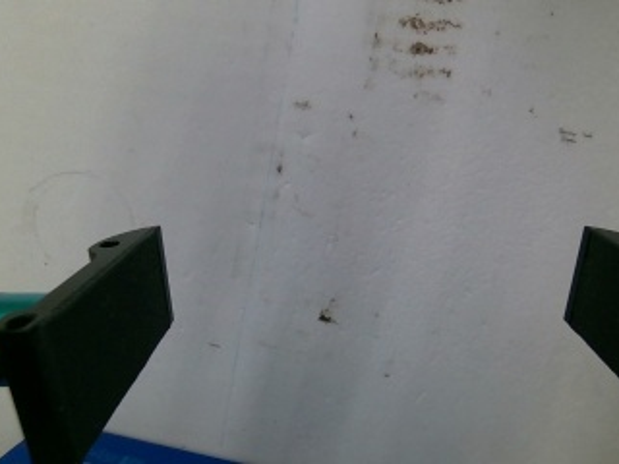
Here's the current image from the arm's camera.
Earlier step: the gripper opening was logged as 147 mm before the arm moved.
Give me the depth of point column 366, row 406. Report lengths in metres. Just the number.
0.212
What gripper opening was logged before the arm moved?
The gripper opening was logged as 147 mm.
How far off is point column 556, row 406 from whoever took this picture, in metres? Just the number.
0.206
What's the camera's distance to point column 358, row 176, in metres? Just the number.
0.201
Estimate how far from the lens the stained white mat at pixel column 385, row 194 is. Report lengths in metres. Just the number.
0.201
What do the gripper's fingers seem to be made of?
Probably black plastic
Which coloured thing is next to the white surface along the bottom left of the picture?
A blue object is next to the white surface at the bottom left.
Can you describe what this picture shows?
Two black gripper fingers are held above a white surface with dark smudges and specks, with bits of blue and teal at the left and bottom edges.
